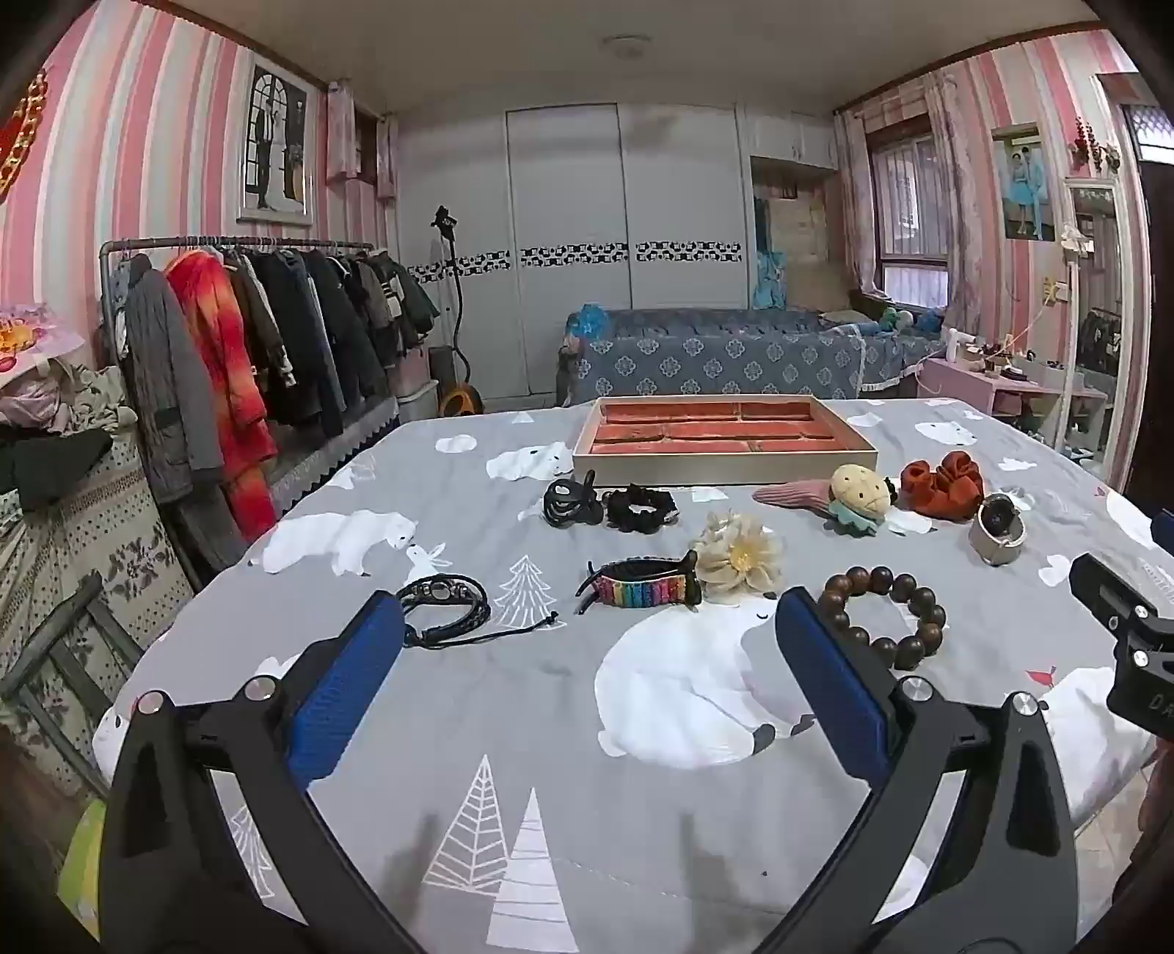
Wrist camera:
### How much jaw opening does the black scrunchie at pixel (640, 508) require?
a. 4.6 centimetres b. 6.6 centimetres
b

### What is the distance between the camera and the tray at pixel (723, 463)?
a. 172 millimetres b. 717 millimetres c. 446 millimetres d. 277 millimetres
c

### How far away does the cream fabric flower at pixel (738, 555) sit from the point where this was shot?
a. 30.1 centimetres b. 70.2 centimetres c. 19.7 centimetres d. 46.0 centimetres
a

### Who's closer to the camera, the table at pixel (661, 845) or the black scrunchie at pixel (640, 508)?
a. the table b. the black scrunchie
a

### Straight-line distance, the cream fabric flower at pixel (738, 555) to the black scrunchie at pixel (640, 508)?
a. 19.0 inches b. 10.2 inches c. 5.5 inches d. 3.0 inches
c

